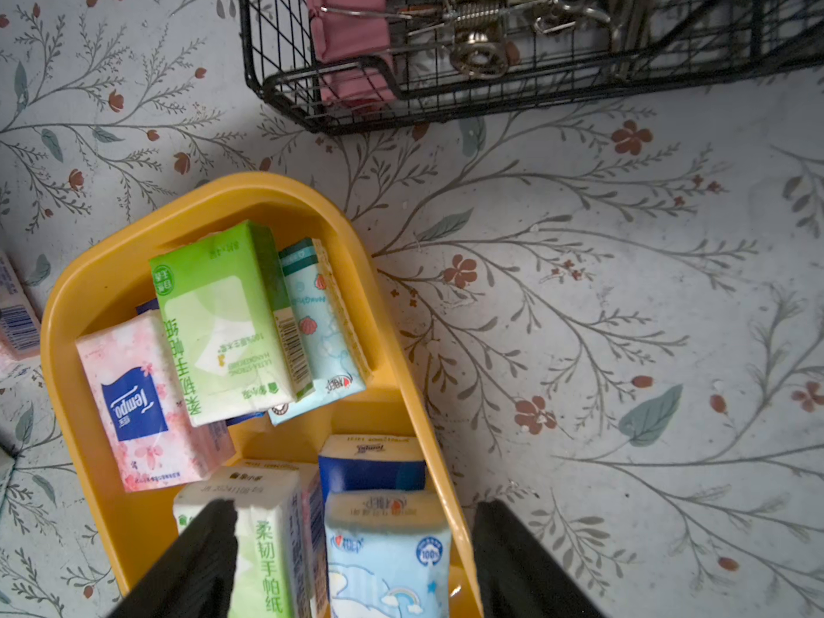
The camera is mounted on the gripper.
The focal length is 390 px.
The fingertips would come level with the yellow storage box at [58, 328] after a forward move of 99 millimetres.
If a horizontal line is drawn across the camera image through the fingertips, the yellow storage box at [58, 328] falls above it.
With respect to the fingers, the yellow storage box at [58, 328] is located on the left.
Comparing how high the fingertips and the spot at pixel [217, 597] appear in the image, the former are higher.
